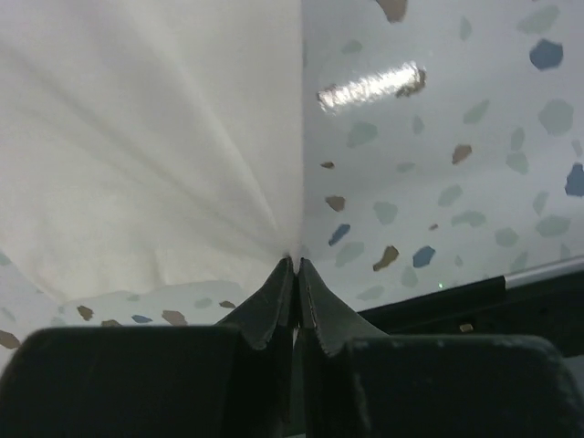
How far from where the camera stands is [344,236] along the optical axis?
0.200m

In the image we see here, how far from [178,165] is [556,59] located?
178 mm

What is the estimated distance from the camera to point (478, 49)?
153 millimetres

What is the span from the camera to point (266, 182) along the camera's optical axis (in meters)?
0.180

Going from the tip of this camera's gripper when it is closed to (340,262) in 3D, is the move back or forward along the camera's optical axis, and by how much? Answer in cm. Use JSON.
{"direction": "forward", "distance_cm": 6.0}

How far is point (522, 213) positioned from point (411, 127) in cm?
8.6

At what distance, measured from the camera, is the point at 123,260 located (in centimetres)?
20.1

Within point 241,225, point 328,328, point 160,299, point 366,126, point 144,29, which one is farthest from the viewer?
point 160,299

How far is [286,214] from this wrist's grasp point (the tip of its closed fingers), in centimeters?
4.7

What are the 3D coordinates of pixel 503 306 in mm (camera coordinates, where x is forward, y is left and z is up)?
(227, -130, -52)

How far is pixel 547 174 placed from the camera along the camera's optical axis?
0.186m

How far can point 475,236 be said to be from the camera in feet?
0.670

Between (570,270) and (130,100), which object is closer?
(130,100)

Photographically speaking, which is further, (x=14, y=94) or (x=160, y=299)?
(x=160, y=299)

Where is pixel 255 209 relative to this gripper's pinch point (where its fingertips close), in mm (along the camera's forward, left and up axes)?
(36, 21, 26)

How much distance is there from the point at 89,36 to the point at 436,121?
6.08 inches

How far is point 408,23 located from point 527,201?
0.116 metres

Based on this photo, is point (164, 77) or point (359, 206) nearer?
point (164, 77)

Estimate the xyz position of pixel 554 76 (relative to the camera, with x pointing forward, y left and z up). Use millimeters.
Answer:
(160, -115, 67)

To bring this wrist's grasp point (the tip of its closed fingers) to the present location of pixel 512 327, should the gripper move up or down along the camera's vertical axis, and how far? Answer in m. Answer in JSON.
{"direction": "down", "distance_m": 0.049}

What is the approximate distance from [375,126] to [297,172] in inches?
1.70

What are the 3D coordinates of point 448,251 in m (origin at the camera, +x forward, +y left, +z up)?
(0.208, -0.087, -0.016)

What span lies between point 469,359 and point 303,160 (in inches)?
5.93

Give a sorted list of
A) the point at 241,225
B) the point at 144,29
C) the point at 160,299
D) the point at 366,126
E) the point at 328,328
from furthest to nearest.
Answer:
the point at 160,299 → the point at 241,225 → the point at 366,126 → the point at 144,29 → the point at 328,328

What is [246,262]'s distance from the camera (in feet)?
0.668

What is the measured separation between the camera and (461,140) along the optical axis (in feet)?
0.572

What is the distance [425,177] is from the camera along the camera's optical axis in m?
0.184
